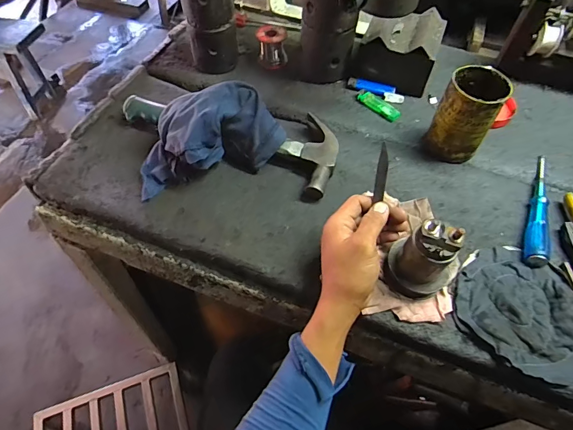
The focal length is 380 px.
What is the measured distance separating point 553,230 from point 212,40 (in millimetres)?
583

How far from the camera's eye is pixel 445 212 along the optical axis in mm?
514

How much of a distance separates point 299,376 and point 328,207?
0.770ft

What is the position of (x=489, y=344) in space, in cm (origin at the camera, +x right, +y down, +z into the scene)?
(21.9, 14.0, 40.2)

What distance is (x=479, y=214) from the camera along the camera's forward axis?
0.516 metres

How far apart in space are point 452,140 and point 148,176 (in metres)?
0.438

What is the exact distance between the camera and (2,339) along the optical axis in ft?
4.168

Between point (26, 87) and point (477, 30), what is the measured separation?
2417mm

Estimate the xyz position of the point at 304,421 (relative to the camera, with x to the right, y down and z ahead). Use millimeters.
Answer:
(18, 202, 370)

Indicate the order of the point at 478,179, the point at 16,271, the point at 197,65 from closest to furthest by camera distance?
the point at 478,179 → the point at 197,65 → the point at 16,271

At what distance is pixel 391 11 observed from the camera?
487 mm

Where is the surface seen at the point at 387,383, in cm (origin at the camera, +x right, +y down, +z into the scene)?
(20.7, 34.6, 77.0)

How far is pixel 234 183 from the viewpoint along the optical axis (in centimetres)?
55.2

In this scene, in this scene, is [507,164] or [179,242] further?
[507,164]

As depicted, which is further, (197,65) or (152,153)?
(197,65)

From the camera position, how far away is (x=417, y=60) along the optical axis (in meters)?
0.603

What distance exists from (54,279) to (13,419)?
1.527 feet

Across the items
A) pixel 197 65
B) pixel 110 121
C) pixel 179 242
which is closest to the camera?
pixel 179 242

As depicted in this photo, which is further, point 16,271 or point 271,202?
point 16,271

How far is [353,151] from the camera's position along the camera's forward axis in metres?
0.585

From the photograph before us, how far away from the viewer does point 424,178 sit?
21.50 inches

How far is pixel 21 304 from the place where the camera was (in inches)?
53.47

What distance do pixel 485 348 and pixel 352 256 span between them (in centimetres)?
18.0
